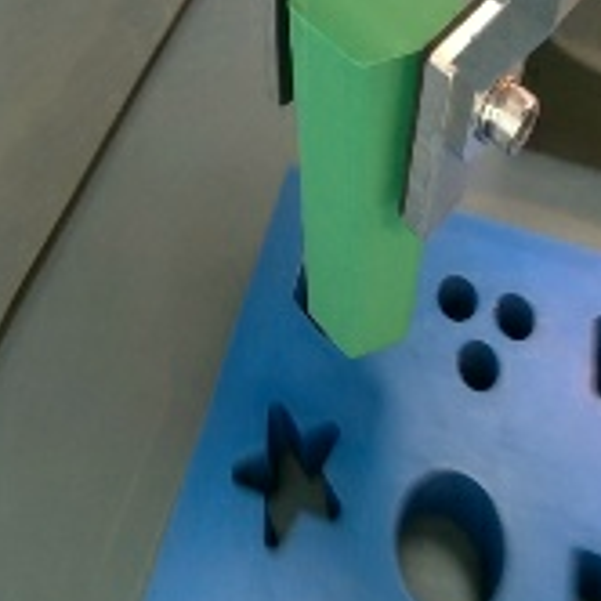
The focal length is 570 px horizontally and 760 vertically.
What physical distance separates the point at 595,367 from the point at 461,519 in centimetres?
8.5

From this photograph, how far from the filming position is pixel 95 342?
323 millimetres

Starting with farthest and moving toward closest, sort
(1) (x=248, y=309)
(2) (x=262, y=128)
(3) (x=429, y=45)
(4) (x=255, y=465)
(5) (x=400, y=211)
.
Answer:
(2) (x=262, y=128) → (1) (x=248, y=309) → (4) (x=255, y=465) → (5) (x=400, y=211) → (3) (x=429, y=45)

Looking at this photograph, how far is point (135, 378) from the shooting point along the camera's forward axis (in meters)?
0.31

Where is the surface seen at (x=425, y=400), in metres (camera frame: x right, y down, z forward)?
(0.053, 0.032, 0.243)

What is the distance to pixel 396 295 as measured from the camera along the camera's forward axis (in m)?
0.18

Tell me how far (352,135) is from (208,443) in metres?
0.15

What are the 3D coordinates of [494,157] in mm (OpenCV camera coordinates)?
(124, -69, 354)

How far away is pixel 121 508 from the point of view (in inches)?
11.27

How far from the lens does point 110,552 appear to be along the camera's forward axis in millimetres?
279

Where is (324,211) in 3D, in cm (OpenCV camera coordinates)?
(0.7, -1.9, 15.9)

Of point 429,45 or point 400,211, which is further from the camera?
point 400,211

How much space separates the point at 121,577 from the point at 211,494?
0.07m

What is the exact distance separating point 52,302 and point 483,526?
251mm

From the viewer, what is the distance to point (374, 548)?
22.2cm

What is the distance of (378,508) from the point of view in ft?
0.75

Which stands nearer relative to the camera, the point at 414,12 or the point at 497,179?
the point at 414,12

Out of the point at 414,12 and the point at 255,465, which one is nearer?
the point at 414,12

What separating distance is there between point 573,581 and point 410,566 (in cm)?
6.9

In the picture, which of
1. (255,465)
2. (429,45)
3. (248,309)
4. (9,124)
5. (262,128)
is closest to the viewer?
(429,45)

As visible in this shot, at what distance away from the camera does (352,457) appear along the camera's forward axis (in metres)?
0.24

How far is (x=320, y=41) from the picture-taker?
12.0 cm

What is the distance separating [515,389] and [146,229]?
22.5 centimetres
